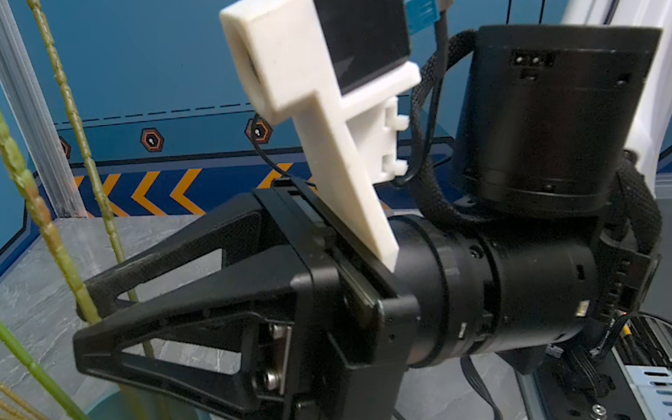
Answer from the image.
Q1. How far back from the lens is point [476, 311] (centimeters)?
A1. 19.3

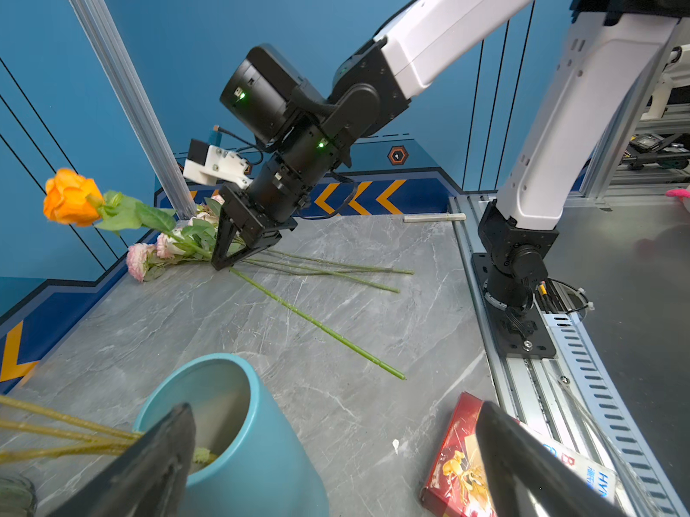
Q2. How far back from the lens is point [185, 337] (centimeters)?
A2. 47.9

